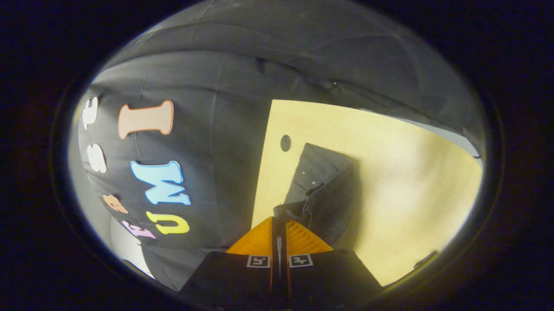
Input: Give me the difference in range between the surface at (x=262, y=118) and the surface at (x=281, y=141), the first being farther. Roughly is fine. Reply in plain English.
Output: Around 16 cm deeper.
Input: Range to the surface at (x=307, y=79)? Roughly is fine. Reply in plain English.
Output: Roughly 61 cm.
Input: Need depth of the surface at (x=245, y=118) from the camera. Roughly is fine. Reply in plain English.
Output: Looks like 61 cm.
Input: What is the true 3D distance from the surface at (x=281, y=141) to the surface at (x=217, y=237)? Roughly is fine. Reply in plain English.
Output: The distance is about 105 cm.
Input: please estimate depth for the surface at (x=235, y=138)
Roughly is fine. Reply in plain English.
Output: Around 63 cm.
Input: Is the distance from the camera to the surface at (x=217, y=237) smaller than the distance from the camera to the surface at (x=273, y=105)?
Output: Nope.
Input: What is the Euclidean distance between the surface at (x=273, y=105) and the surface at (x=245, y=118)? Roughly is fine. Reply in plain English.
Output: Roughly 16 cm in a straight line.
